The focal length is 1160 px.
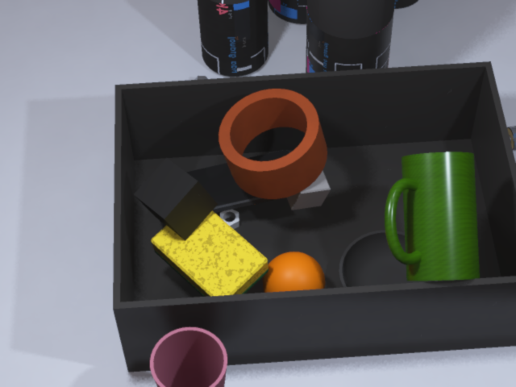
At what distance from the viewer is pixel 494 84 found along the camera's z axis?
1.155m

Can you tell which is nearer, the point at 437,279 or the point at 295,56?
the point at 437,279

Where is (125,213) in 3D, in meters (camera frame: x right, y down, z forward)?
(-0.128, 0.019, 1.118)

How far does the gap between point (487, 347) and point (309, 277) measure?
0.609 ft

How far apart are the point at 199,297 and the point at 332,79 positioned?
0.286 m

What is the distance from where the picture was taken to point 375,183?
1.231 m

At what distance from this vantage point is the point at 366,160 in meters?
1.249

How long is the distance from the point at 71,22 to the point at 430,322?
0.591m

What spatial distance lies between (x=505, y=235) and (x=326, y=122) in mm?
225

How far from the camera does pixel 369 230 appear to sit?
1.196 metres

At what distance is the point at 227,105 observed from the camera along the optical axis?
119.2 cm

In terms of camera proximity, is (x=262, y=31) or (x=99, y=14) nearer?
(x=262, y=31)

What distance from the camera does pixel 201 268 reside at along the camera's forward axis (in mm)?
1090

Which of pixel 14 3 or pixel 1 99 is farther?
pixel 14 3

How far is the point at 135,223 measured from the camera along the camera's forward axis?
3.961 ft

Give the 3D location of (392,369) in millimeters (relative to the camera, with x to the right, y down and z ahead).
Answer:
(128, 168, 1106)

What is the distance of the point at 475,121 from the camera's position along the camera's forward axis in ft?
4.053
